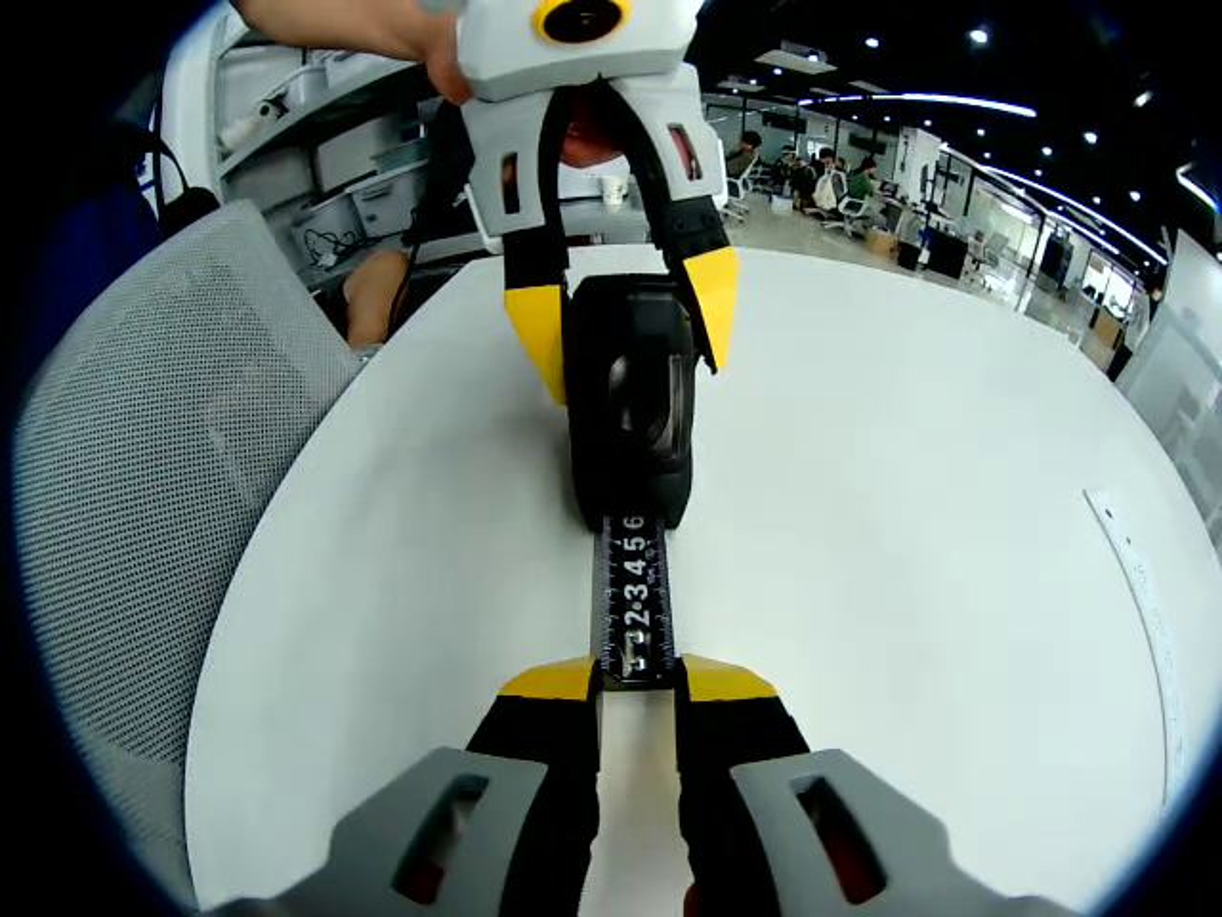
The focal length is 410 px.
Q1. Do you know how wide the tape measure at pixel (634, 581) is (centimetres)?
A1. About 2.2 centimetres, judging by the image.

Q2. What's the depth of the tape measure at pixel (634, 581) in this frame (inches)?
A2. It's about 5.2 inches away.

